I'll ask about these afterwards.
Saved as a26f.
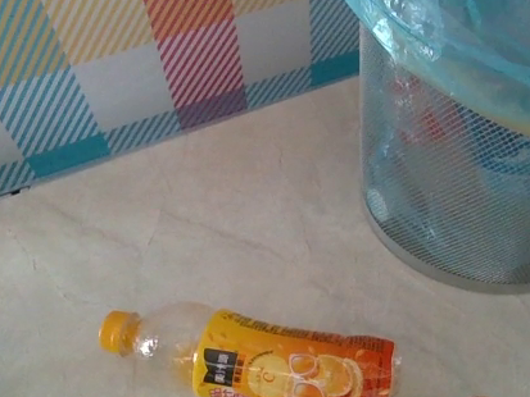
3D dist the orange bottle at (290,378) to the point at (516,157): 7.1 inches
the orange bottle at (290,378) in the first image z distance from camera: 11.8 inches
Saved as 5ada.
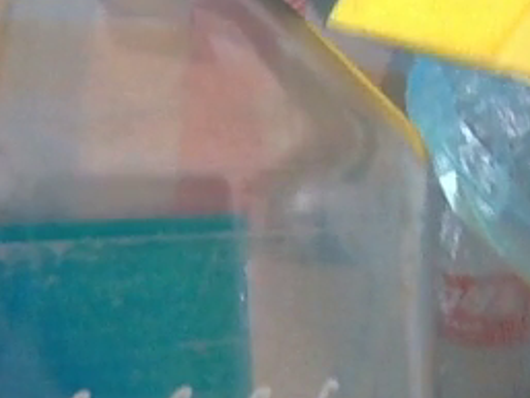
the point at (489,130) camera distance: 17.5 inches
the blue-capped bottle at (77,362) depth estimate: 1.8 inches
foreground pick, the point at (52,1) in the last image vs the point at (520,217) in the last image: the point at (52,1) in the last image
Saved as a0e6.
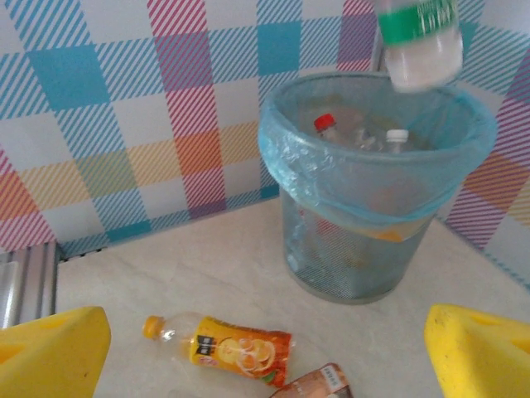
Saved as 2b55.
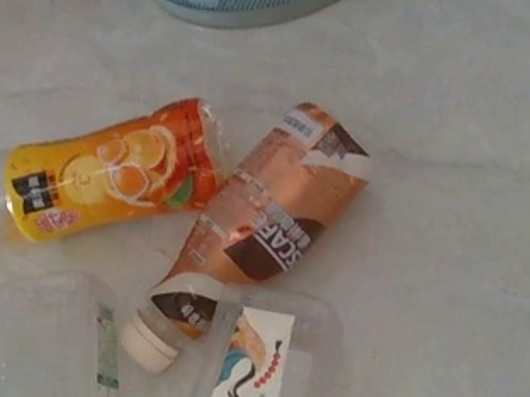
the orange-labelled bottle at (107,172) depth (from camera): 14.7 inches
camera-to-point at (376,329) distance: 14.0 inches
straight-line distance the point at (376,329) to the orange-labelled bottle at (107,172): 6.7 inches
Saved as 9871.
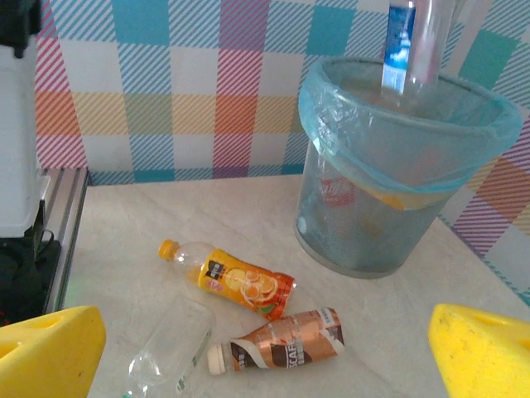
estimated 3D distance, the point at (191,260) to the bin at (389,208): 10.9 inches
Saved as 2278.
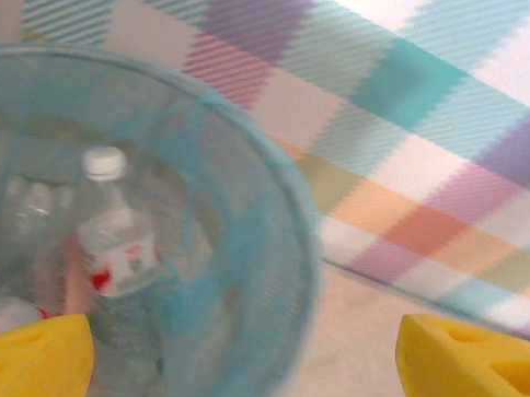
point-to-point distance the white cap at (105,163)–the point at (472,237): 20.3 inches
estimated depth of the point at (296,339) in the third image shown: 18.4 inches
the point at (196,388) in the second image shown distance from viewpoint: 1.9 inches
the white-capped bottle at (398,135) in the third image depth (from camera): 19.7 inches
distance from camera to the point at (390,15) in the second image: 4.9 inches
